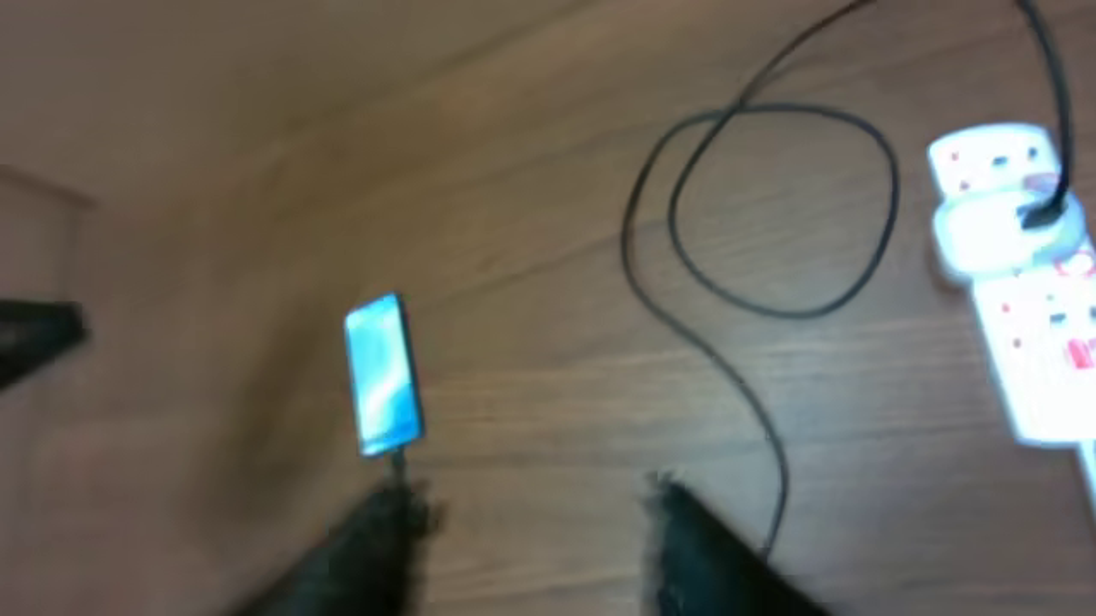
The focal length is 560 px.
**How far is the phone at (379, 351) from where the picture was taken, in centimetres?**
58.1

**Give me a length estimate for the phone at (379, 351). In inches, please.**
6.3

